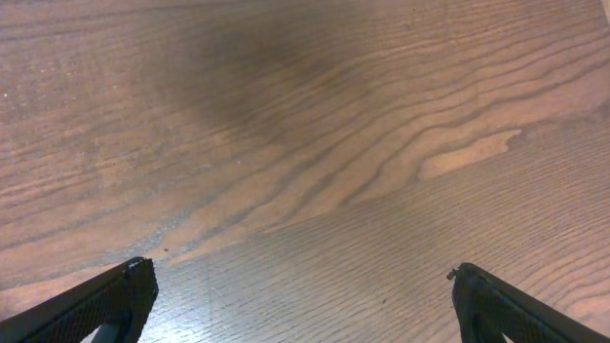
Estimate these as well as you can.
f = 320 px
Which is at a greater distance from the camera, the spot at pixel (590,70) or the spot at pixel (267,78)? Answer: The spot at pixel (590,70).
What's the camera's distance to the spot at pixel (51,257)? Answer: About 8.7 in.
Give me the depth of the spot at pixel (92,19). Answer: About 9.4 in.
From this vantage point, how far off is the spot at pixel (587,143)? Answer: About 12.9 in.
